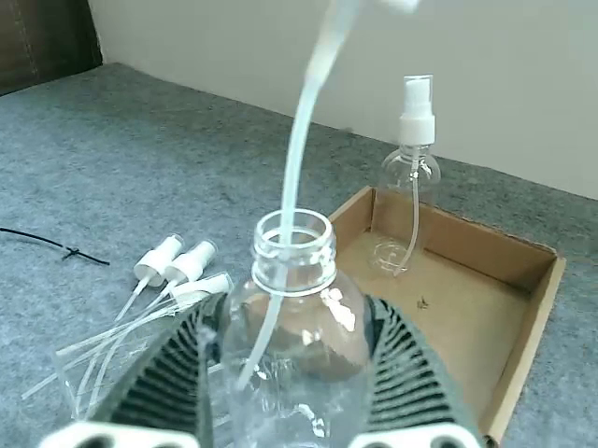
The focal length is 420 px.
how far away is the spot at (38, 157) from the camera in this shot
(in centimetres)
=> Approx. 45.7 centimetres.
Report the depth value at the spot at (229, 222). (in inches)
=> Approx. 14.6 inches.
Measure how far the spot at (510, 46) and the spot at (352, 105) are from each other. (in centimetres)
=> Approx. 17.5 centimetres.
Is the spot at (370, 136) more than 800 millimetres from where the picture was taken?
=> No.
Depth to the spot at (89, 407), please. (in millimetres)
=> Approx. 238 millimetres.
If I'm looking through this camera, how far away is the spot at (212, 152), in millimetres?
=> Approx. 470 millimetres.
